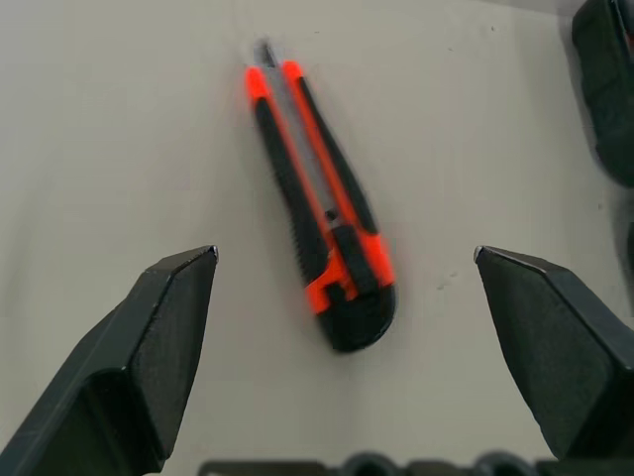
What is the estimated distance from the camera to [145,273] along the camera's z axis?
0.077 metres

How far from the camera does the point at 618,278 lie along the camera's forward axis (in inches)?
8.01

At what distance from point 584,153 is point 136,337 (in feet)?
0.865

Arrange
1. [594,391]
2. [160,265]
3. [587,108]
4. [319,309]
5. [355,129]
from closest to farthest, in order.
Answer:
[594,391], [160,265], [319,309], [355,129], [587,108]

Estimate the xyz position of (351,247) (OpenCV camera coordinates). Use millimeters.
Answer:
(15, 3, 166)

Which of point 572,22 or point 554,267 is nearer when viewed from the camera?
point 554,267

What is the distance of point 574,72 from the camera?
9.84 inches

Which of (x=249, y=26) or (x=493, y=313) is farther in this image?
(x=249, y=26)

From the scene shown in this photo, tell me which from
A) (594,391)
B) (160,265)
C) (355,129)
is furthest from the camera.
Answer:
(355,129)

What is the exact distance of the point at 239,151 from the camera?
0.601ft

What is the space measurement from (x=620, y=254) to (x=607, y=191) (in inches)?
1.54

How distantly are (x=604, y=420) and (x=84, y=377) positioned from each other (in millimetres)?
81

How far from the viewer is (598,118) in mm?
232

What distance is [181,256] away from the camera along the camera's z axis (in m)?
0.091

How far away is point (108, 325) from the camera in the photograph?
65 mm

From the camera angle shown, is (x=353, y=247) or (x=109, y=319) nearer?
(x=109, y=319)

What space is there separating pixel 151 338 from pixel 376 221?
139mm

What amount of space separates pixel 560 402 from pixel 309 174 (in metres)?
0.130

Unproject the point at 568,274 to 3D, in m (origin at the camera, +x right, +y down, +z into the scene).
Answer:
(0.049, 0.006, 0.074)

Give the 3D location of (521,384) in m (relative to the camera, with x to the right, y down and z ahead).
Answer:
(0.044, 0.030, 0.082)

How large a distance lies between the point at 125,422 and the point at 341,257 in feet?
0.367

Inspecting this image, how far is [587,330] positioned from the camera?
0.208 ft

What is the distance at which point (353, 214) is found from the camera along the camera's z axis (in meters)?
0.172
